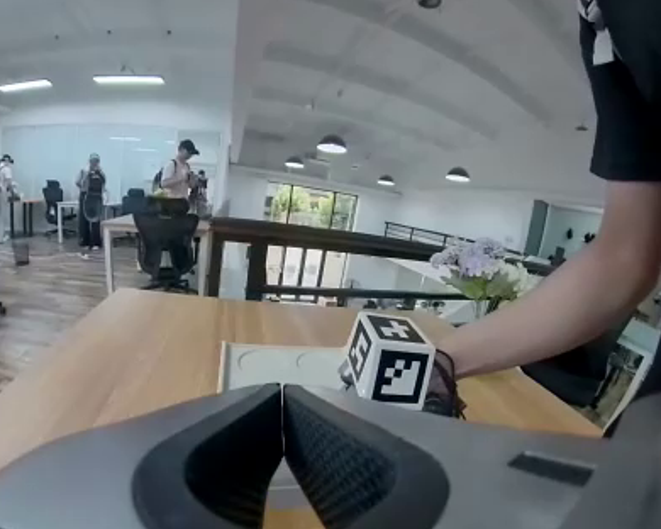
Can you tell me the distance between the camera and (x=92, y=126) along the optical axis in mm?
3214

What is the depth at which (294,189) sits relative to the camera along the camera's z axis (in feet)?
21.15

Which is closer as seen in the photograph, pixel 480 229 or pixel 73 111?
pixel 73 111

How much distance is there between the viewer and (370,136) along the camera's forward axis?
5950mm

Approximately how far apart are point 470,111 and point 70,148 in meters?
7.96

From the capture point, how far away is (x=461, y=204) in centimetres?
667.2

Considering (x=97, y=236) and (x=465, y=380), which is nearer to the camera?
(x=465, y=380)

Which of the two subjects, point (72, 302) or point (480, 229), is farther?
point (480, 229)

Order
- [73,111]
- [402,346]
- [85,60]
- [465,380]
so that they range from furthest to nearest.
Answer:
[73,111] > [85,60] > [465,380] > [402,346]

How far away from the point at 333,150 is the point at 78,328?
4.49m

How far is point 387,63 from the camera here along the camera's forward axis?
3570mm

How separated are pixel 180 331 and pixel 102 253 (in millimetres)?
4120

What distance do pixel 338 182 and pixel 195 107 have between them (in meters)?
3.95

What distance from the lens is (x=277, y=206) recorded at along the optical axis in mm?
6413

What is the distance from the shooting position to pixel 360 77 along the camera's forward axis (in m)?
4.00

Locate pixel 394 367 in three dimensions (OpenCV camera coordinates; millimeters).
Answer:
(62, 96, 236)

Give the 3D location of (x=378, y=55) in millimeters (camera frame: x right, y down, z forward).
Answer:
(868, -3223, 3370)

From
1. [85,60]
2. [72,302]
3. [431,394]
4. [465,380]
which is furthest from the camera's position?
[85,60]

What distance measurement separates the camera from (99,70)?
287.9 cm

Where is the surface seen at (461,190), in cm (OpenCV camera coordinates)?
(366.6, -199.8, 678.3)

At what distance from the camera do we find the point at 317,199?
6.72 metres

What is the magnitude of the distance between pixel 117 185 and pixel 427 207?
7779 millimetres

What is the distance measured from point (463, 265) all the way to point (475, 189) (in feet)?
23.59
